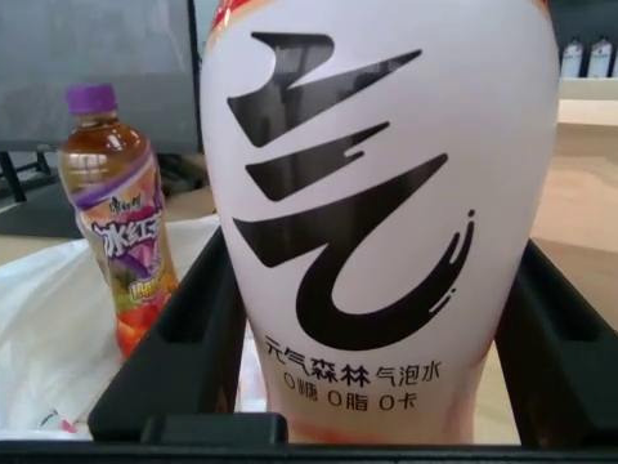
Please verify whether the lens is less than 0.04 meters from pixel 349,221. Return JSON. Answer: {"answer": false}
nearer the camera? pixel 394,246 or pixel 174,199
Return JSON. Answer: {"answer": "pixel 394,246"}
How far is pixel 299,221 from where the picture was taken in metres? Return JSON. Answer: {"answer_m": 0.072}
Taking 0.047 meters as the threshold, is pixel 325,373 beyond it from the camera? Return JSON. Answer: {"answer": true}
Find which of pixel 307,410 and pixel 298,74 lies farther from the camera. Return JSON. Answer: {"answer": "pixel 307,410"}
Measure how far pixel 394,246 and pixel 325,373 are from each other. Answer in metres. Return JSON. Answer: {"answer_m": 0.033}
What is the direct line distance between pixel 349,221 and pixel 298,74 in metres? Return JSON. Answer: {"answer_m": 0.024}
